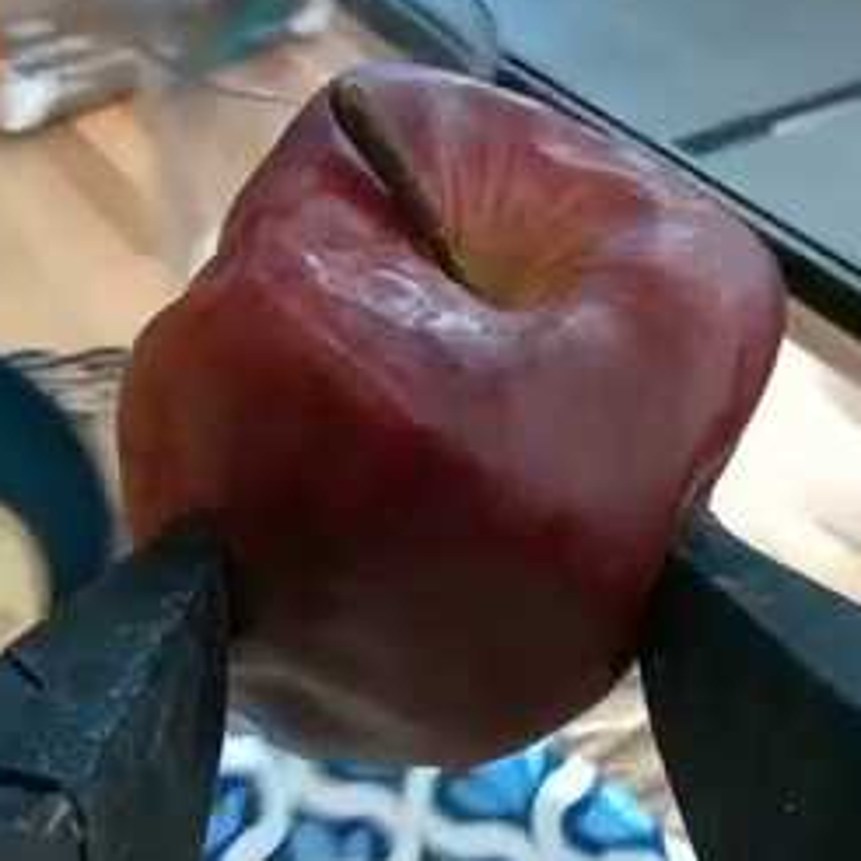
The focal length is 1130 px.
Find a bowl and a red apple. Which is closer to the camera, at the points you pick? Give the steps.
Bowl: pixel (428, 817), depth ≈ 23.7 cm
Red apple: pixel (446, 418), depth ≈ 9.0 cm
Comparison: 9.0 < 23.7
Closer to the camera: red apple
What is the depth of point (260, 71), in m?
0.550
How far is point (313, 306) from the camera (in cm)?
9.5
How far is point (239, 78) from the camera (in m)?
0.543
